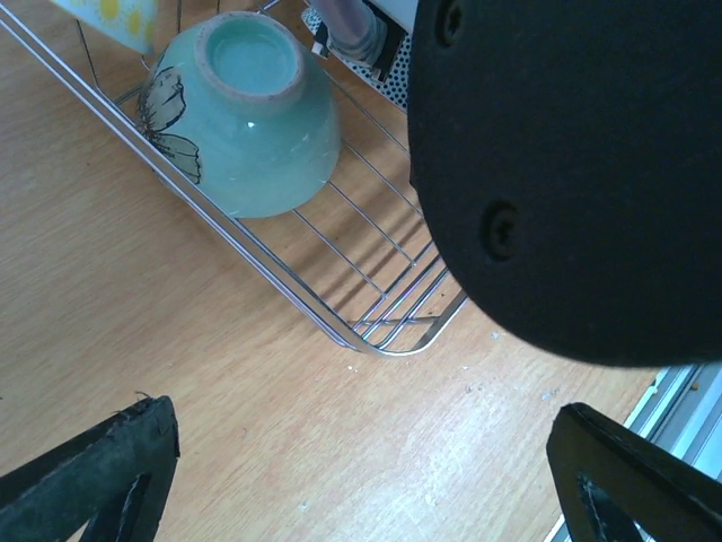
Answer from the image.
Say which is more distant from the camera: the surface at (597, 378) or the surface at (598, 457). the surface at (597, 378)
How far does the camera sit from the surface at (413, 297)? 30 centimeters
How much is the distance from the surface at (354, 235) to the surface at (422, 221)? 5 centimeters
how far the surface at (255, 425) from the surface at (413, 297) 13 centimeters
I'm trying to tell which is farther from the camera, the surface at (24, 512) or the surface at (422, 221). the surface at (422, 221)
